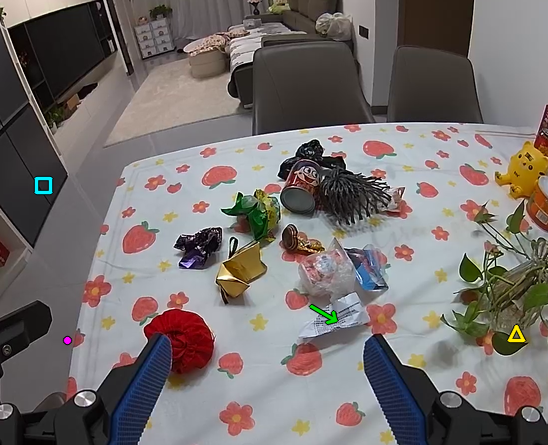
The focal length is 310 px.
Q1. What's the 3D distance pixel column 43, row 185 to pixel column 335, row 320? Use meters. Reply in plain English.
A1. Approximately 2.423 meters.

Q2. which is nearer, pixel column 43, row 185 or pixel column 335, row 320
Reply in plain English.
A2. Closer: pixel column 335, row 320

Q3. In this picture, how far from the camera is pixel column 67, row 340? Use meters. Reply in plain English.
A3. Approximately 1.189 meters.

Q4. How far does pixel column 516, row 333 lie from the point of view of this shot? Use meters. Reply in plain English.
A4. Roughly 0.347 meters.

